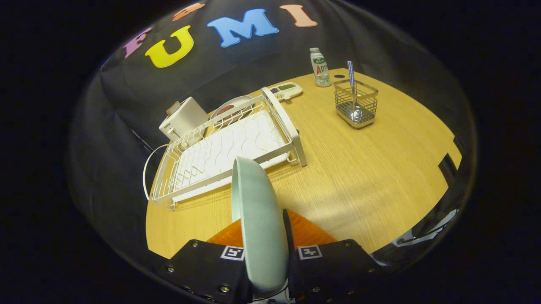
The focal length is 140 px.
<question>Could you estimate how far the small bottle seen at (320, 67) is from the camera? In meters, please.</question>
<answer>Looks like 0.384 meters.</answer>
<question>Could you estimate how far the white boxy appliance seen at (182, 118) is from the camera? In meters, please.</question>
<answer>Looks like 0.378 meters.</answer>
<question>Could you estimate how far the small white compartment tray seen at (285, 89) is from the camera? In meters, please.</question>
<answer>Looks like 0.524 meters.</answer>
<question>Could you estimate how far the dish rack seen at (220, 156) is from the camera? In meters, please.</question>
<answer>Looks like 0.372 meters.</answer>
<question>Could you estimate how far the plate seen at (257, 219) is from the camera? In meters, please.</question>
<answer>Looks like 0.074 meters.</answer>
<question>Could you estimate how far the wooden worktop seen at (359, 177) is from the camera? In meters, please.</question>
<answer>Looks like 0.209 meters.</answer>
